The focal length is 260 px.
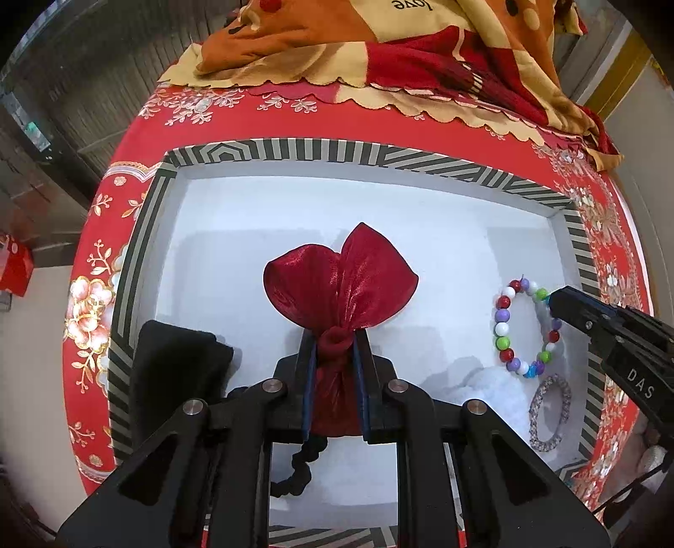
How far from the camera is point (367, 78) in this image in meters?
0.209

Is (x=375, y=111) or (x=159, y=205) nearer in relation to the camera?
(x=159, y=205)

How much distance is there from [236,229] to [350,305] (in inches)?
3.61

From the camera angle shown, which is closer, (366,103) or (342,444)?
(342,444)

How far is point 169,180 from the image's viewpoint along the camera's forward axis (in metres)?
0.145

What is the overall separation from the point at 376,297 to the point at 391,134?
0.503 feet

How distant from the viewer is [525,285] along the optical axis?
0.497 ft

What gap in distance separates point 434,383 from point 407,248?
3.35 inches

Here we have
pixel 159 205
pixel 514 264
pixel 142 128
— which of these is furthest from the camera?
pixel 142 128

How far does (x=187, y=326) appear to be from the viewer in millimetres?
138

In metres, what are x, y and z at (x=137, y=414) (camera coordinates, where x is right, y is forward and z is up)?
(-0.097, 0.087, -0.068)

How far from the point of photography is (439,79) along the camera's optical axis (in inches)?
8.40

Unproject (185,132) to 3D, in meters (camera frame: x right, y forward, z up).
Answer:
(-0.142, 0.192, 0.138)

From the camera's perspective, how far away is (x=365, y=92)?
0.210 m

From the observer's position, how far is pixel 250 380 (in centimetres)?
13.2

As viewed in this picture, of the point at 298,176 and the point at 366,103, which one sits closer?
the point at 298,176

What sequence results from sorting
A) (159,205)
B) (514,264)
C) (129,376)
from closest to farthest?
(129,376) < (159,205) < (514,264)

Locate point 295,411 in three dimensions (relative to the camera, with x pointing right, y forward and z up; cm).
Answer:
(-1.2, 7.1, -4.1)

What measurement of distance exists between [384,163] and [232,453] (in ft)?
0.550

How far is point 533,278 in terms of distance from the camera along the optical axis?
16.0 centimetres

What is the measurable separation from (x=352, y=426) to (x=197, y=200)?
0.574 feet

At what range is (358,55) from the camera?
19.6cm

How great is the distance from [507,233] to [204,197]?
0.231 meters
